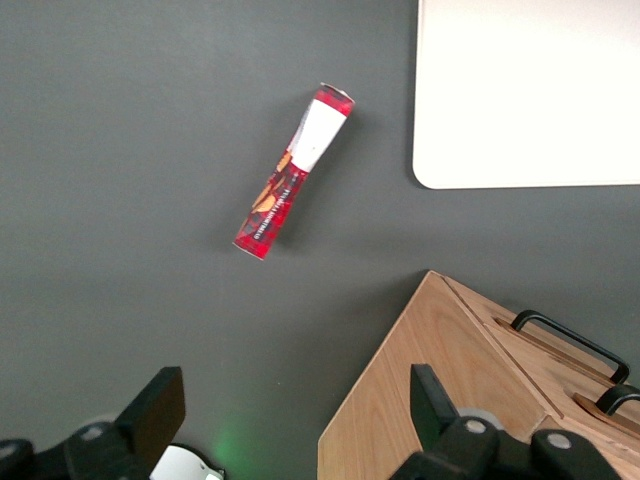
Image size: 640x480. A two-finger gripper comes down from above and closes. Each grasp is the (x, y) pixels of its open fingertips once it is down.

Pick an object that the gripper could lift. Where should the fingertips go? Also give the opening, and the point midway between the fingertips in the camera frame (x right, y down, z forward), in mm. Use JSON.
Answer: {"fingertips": [[276, 164], [310, 185]], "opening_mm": 46, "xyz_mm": [-34, -82, 456]}

